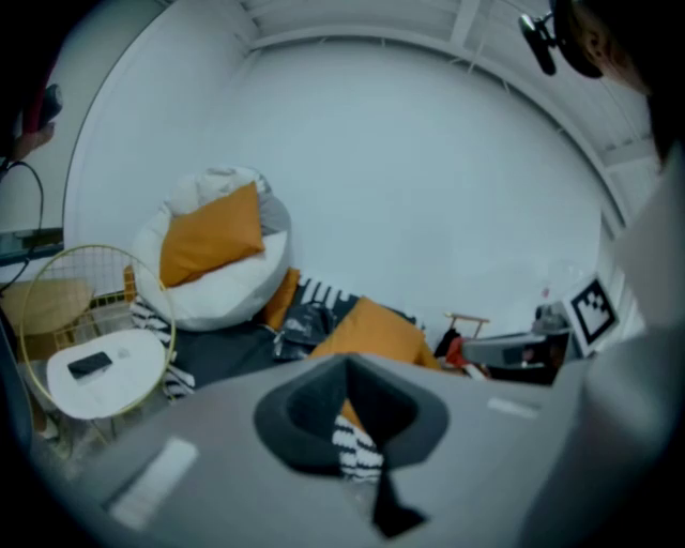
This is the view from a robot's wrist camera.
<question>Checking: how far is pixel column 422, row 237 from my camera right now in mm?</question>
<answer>I'd estimate 810mm.</answer>
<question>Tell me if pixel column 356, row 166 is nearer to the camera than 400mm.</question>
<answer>no</answer>
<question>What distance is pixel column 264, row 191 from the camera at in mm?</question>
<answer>685mm or so.</answer>
